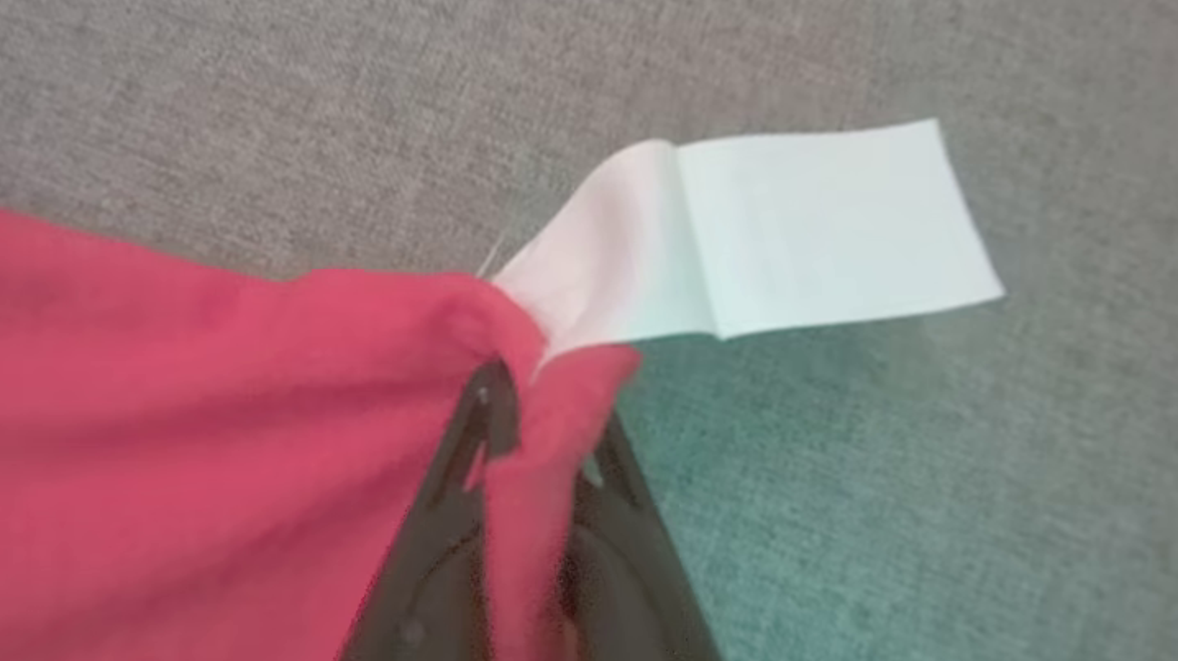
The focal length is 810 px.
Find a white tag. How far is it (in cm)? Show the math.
Pixel: (729, 237)
Edge pixels: (731, 138), (754, 332)
Apparent size = sqrt((754 - 731)**2 + (332 - 138)**2) = 195 px
Actual size ~ 2.5 cm
Depth = focal length * actual size / apparent size = 810 * 2.5 / 195 = 10.4 cm
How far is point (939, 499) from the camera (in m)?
0.12
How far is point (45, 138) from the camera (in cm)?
11.9
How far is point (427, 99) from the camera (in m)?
0.12
